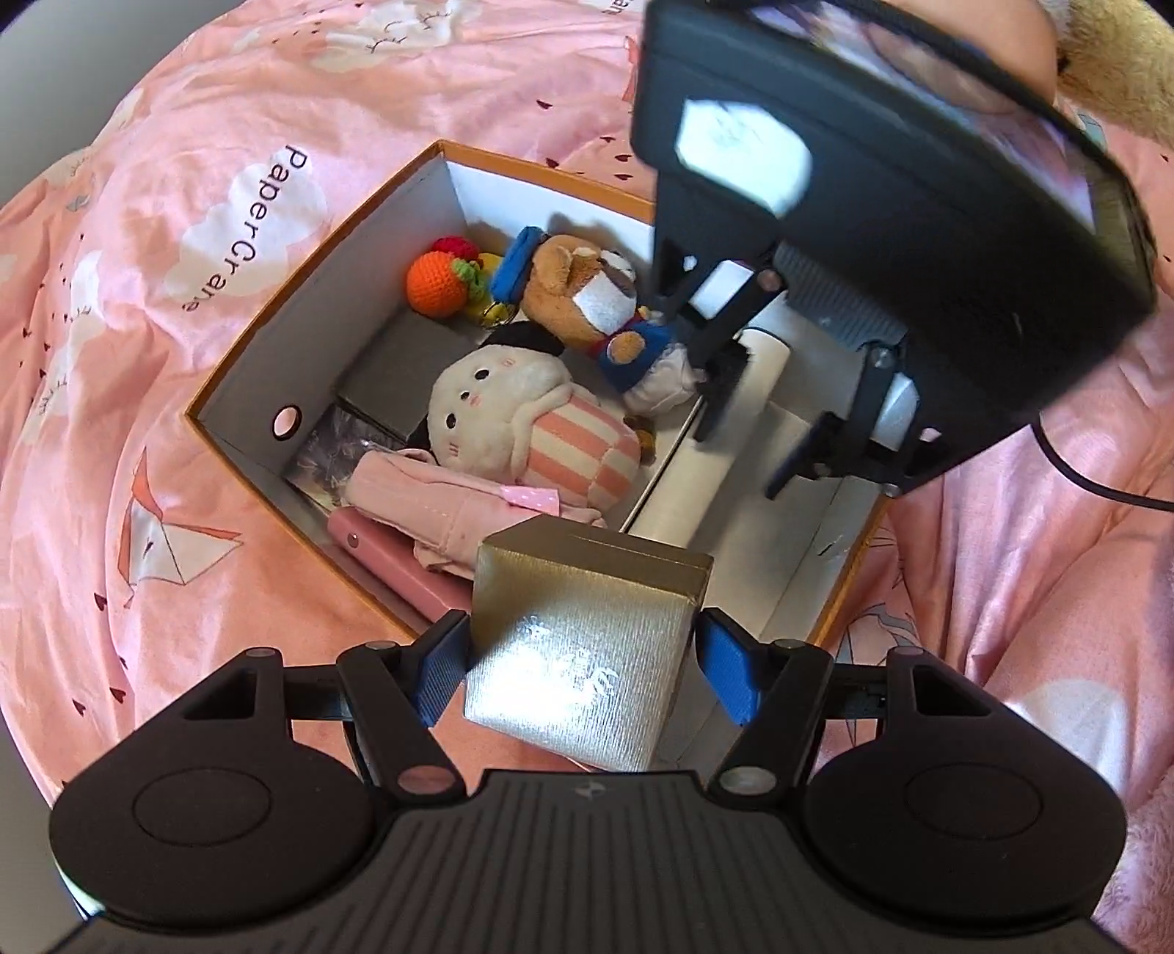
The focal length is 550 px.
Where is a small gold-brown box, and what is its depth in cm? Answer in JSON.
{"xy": [580, 614], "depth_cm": 13.1}
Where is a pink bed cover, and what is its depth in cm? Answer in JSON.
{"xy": [140, 568], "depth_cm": 25.9}
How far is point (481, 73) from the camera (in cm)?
39.4
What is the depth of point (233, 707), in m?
0.07
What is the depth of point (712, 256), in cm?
14.8
